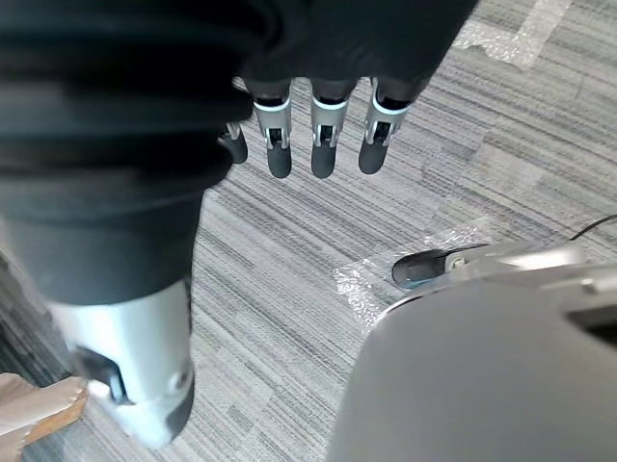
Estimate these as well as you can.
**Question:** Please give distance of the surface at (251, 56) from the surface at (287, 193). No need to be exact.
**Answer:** 78 centimeters.

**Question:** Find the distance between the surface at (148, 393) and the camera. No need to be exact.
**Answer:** 7 centimeters.

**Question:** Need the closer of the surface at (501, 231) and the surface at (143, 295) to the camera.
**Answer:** The surface at (143, 295).

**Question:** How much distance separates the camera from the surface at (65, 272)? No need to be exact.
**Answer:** 6 centimeters.

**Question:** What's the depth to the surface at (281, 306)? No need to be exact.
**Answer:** 80 centimeters.

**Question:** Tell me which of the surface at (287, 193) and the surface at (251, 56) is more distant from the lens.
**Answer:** The surface at (287, 193).

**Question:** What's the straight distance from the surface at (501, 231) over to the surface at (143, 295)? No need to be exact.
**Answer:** 75 centimeters.

